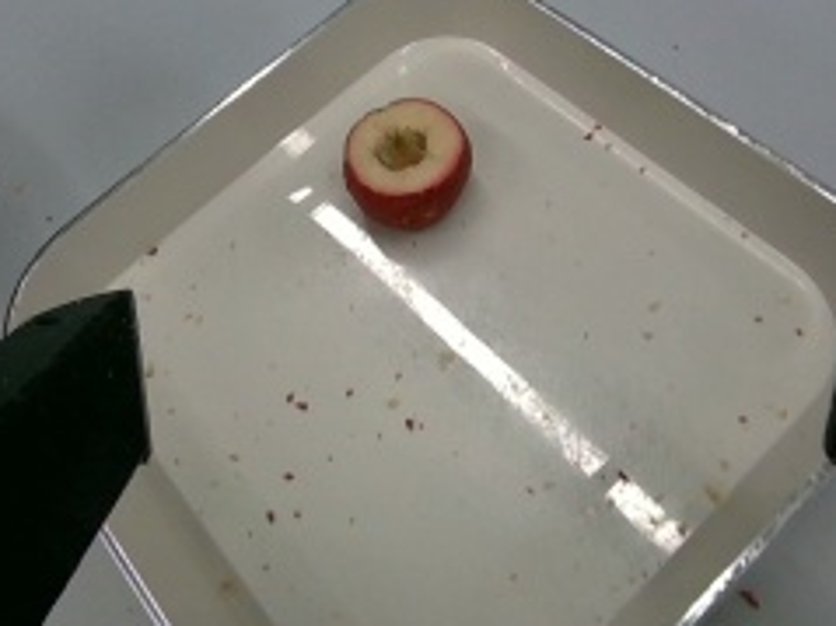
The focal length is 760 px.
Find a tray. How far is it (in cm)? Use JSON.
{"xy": [491, 407], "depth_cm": 16.0}
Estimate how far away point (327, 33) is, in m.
0.196
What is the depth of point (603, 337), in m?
0.163
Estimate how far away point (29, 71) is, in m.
0.233
